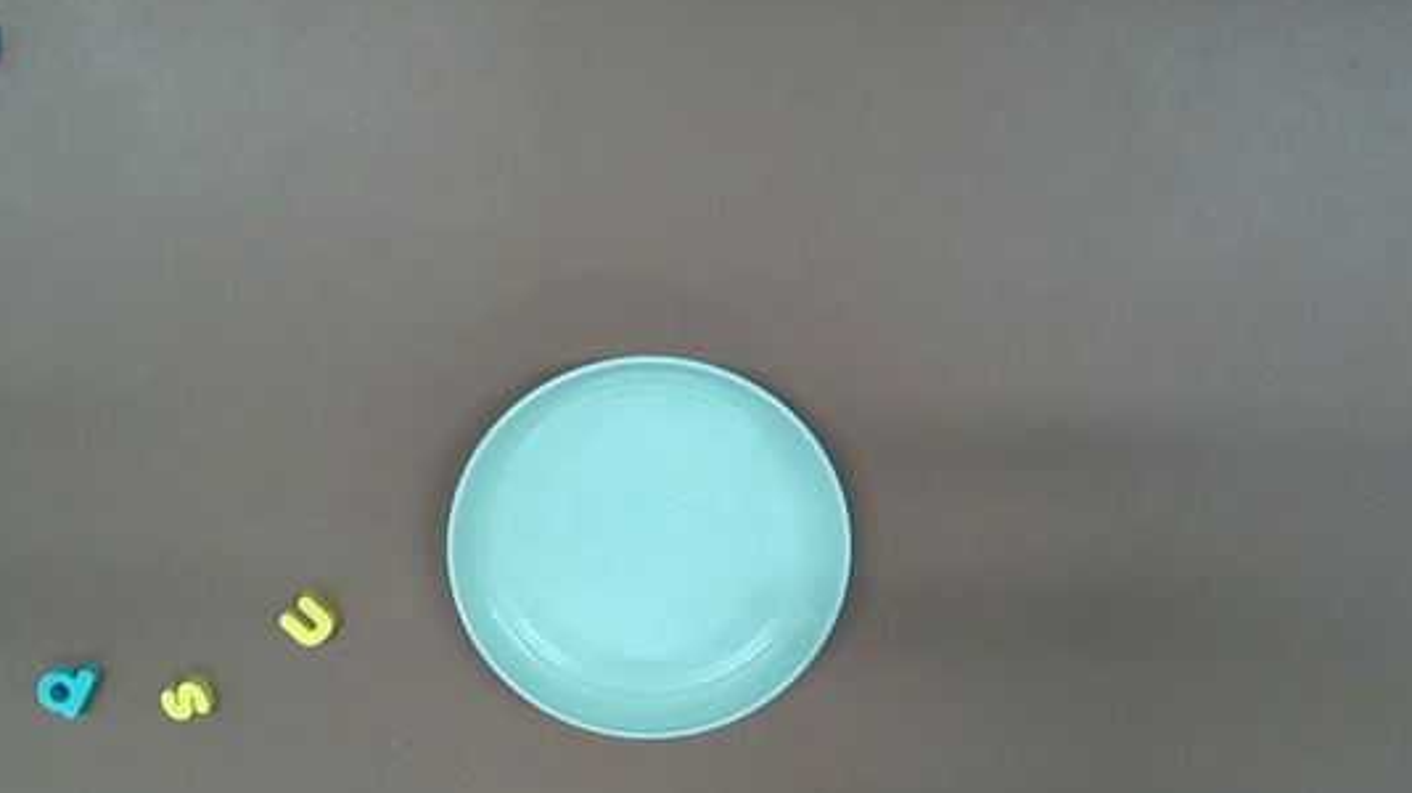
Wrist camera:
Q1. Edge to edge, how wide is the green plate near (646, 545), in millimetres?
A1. 198 millimetres

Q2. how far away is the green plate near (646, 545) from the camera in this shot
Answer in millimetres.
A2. 523 millimetres

